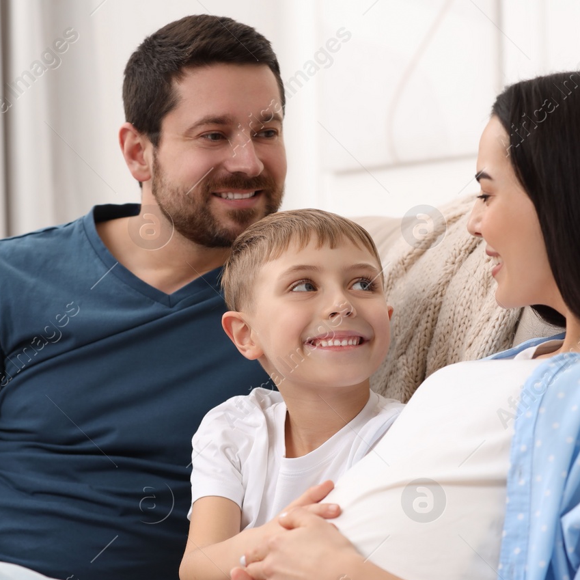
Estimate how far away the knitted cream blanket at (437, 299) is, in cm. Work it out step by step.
Edges: (365, 218), (402, 402)
Physical size ≈ 16.1 cm
Size in pixels = √((402 − 365)² + (402 − 218)²) = 188 px
Focal length ≈ 2460 px
Depth = focal length × physical size / size in pixels = 2460 × 16.1 / 188 = 210.7 cm
